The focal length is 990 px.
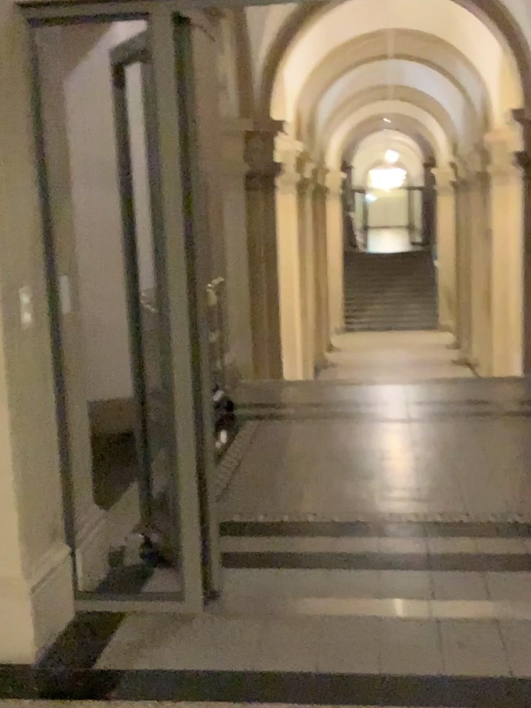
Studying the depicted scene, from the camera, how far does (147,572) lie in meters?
3.98

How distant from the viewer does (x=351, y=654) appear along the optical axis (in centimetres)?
320

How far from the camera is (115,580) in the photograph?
3931 millimetres

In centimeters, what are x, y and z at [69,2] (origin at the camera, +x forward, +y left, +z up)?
(340, 67, 120)

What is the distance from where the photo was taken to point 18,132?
3.36m

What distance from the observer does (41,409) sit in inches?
137

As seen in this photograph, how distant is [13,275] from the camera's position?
3.31 meters

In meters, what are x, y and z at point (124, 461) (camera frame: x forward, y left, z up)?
(4.81, 0.68, -0.52)

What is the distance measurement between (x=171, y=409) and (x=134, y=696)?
103 centimetres

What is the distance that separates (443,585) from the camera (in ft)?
12.5

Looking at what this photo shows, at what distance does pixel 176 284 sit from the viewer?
3492 millimetres

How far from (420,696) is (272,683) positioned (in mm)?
454

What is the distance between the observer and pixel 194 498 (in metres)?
3.60

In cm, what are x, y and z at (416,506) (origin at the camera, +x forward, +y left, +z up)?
(468, -71, -72)
